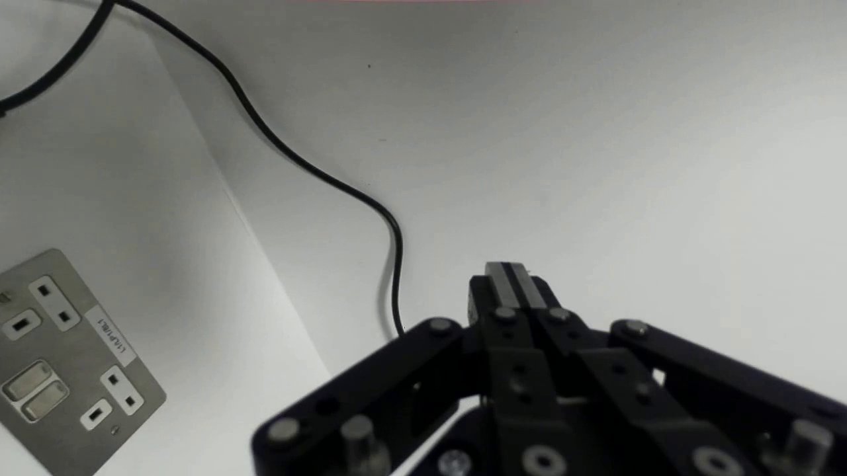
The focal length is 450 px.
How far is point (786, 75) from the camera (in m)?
0.285
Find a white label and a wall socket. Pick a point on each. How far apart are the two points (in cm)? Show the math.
White label: at (107, 331), depth ≈ 33.9 cm
Wall socket: at (81, 391), depth ≈ 31.8 cm
Difference across the image ≈ 3.8 cm
Depth difference = 33.9 - 31.8 = 2.1 cm
Total distance = √(difference across the image² + depth difference²) = √(3.8² + 2.1²) = 4.3 cm
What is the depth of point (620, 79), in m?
0.313
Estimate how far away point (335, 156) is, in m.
0.407
